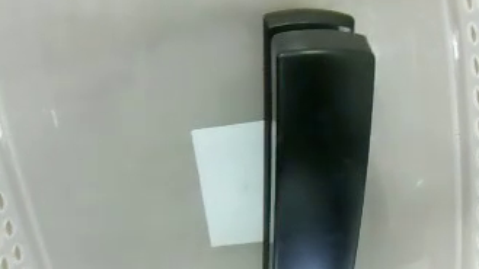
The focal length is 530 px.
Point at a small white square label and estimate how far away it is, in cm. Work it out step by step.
Pixel: (229, 151)
Edges: (227, 127), (243, 243)
Size in pixels = sqrt((243 - 227)^2 + (243 - 127)^2) = 117 px
True size: about 4.9 cm
Distance = focal length * true size / size in pixels = 530 * 4.9 / 117 = 22.2 cm
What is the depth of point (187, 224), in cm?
21.6
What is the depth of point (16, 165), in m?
0.213
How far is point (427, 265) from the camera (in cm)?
21.2
